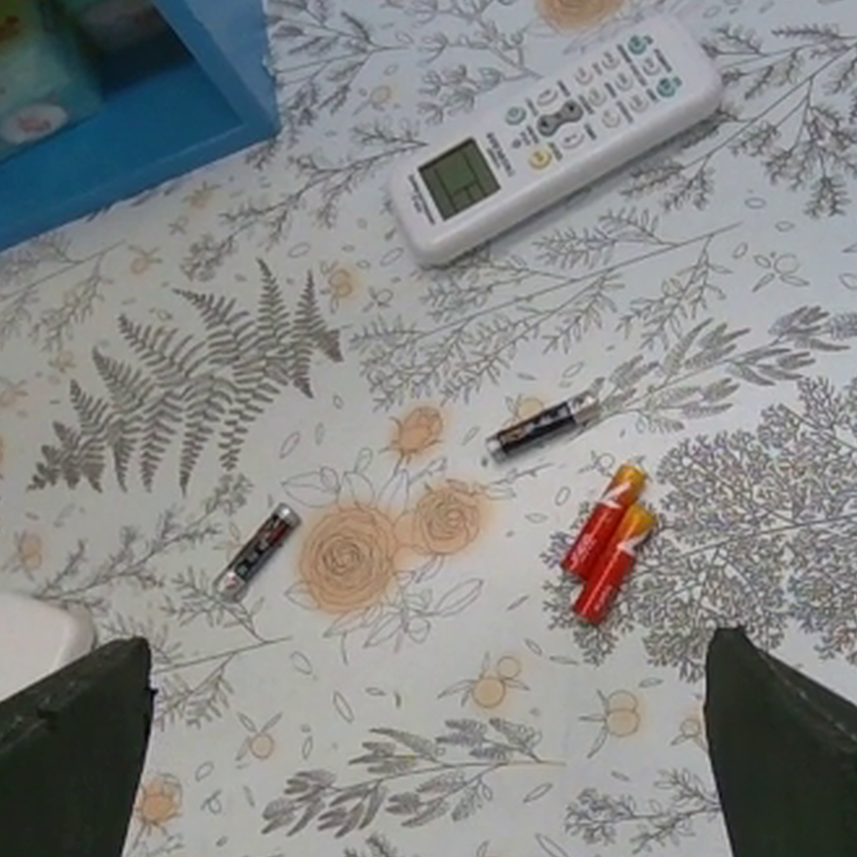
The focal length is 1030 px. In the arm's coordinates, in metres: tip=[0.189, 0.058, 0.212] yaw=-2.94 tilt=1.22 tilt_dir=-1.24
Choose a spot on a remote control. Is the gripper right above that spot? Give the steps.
Remote control: pixel (639, 87)
Spot straight below the gripper: (643, 785)
Gap right in the image ≈ 0.019 m
Gap up in the image ≈ 0.255 m
Image right, in the arm's axes = (cos(yaw), sin(yaw)) = (cos(-2.94), sin(-2.94)) = (-0.980, -0.200)
Image up, in the arm's axes = (-sin(yaw), cos(yaw)) = (0.200, -0.980)
Move = gap right * image right + gap up * image up = 0.019 * (-0.980, -0.200) + 0.255 * (0.200, -0.980) = (0.032, -0.254) m
Goal = tip + move = (0.189, 0.058) + (0.032, -0.254) = (0.221, -0.196) m
Length of the move = sqrt(0.032^2 + (-0.254)^2) = 0.256 m
Lined up (within 0.02 m)? 0.256 >= 0.02, so no
